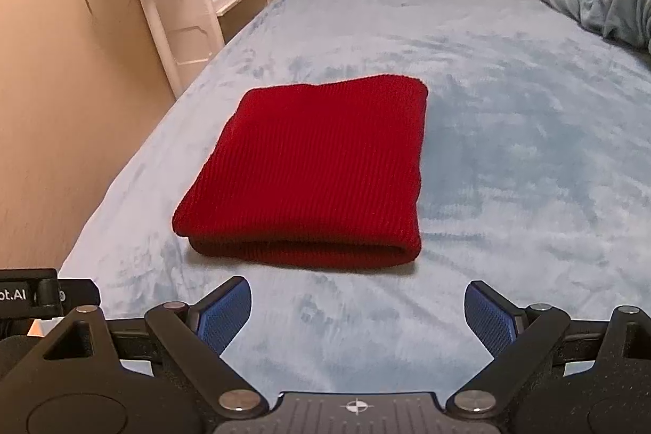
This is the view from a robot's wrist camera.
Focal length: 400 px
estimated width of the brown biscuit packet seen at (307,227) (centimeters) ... Brown biscuit packet not visible.
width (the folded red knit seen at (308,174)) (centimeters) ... 24.3
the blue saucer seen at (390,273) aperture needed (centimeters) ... Not in the image.
